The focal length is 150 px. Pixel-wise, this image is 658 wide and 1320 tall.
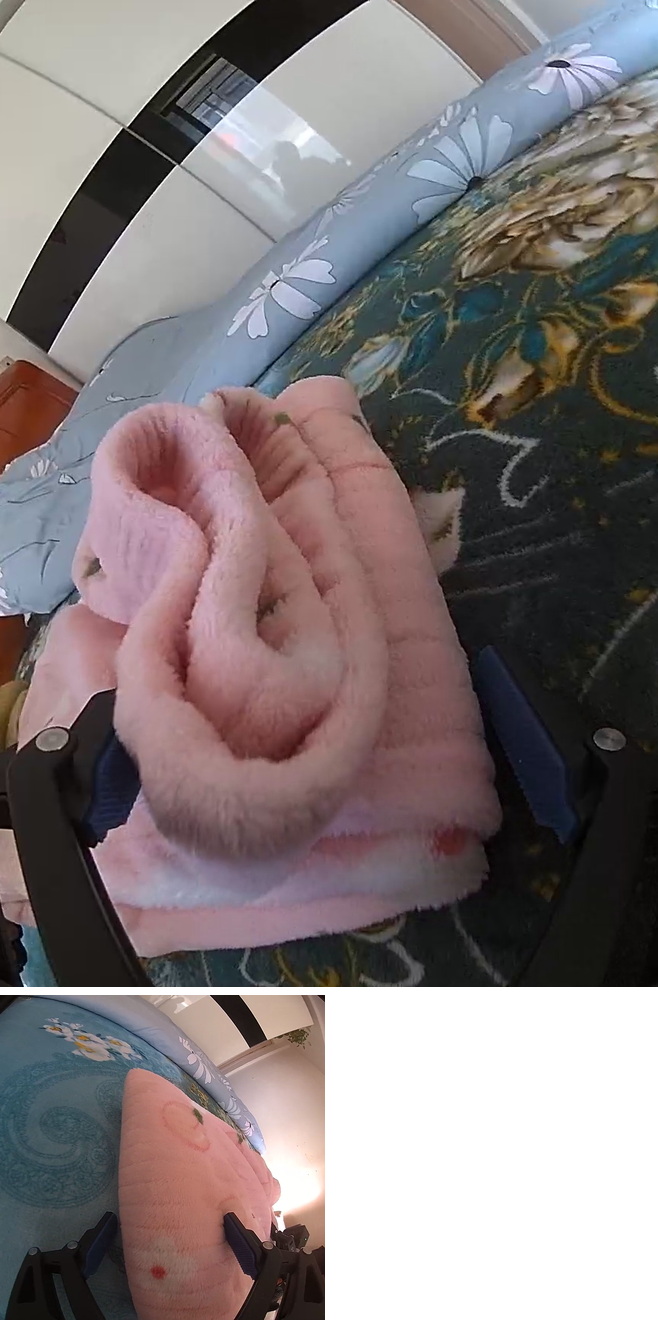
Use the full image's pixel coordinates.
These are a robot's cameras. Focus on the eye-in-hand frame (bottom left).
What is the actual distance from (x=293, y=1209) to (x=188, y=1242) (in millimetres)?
2193

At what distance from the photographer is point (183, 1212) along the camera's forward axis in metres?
0.09

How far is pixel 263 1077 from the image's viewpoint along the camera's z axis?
245.2 cm

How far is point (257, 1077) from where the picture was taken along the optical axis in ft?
8.54

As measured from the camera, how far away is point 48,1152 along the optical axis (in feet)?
0.33

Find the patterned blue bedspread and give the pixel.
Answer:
(31, 1134)

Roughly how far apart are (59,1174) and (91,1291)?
0.10 meters

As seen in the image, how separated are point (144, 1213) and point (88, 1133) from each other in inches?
3.85

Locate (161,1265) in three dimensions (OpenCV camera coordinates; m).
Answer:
(-0.001, 0.060, 0.070)

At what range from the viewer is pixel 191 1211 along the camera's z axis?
8.9cm

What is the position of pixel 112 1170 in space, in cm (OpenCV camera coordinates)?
(-4.7, 1.2, 14.0)

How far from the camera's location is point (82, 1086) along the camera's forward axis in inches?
6.04

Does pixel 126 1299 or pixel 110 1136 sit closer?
pixel 126 1299

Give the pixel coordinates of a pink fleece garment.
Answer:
(181, 1184)

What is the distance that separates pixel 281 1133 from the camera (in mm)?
1881

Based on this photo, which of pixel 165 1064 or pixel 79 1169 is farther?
pixel 165 1064

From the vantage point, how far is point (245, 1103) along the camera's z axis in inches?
103.02

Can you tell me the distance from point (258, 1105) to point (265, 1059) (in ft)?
5.10
